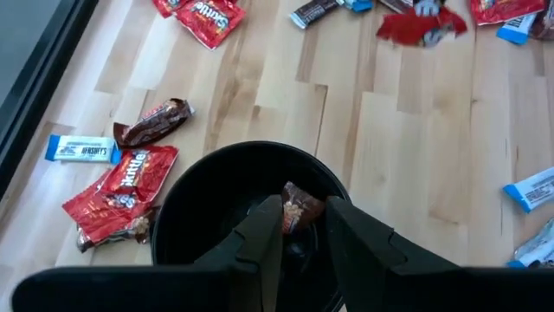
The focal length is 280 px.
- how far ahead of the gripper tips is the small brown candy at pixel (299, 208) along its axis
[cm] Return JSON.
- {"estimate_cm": 12.2}
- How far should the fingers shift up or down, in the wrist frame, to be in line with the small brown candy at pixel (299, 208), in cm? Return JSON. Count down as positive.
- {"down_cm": 7.1}
